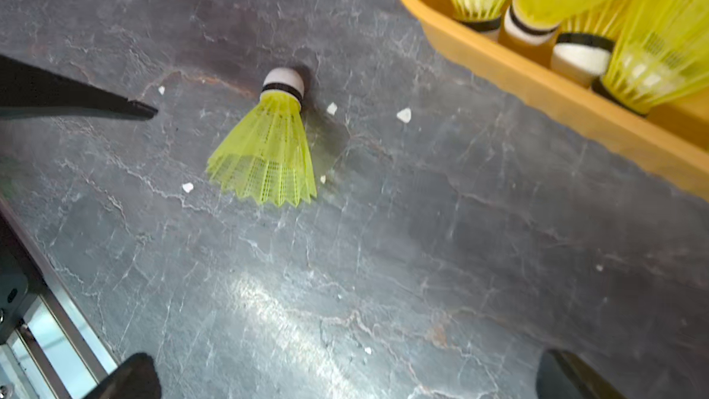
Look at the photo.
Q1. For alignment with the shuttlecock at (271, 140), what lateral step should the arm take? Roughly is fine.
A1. About 4 cm left, I think.

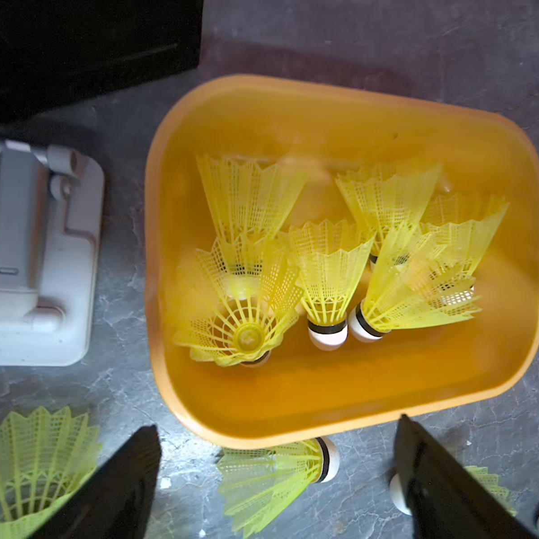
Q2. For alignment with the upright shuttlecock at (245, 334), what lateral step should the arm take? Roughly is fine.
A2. About 2 cm left, I think.

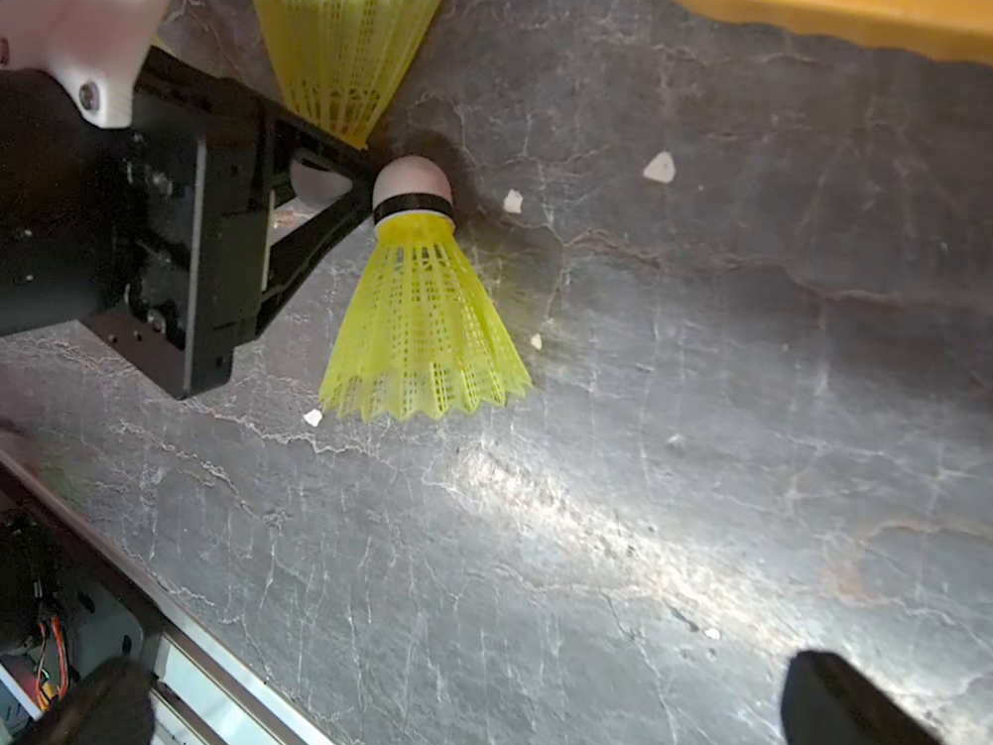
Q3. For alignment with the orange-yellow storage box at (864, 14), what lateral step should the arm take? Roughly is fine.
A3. About 7 cm right, I think.

